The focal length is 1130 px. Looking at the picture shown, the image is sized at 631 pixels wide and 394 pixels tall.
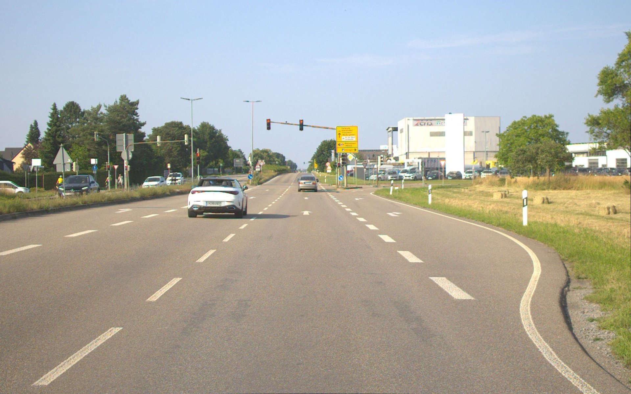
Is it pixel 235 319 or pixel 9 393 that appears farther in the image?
pixel 235 319

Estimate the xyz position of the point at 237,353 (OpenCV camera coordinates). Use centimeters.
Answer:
(-64, 135, 951)

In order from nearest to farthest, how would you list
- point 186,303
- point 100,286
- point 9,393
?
point 9,393, point 186,303, point 100,286

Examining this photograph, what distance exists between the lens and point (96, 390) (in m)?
7.74

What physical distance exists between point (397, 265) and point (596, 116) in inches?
2080

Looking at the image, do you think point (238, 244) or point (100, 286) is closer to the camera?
point (100, 286)

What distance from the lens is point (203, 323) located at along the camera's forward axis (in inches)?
448

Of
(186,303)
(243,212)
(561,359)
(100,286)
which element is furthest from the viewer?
(243,212)

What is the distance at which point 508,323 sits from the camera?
11628mm

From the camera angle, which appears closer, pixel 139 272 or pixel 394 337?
pixel 394 337

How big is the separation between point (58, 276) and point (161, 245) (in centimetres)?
717

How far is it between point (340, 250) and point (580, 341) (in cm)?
1221

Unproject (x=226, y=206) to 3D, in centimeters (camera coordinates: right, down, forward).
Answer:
(-283, 43, 3692)

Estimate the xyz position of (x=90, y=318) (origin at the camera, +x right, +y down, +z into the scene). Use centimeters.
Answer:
(-226, 127, 1143)

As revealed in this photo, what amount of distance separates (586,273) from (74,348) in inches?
417

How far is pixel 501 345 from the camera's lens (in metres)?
10.1

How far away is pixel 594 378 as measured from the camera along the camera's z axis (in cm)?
858

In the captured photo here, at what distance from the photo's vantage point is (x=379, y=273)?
57.8ft

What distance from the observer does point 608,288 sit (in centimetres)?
1550

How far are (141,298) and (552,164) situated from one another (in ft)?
221

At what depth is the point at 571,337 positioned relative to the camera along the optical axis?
10653 mm

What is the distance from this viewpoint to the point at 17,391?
777cm

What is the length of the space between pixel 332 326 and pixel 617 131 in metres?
61.1
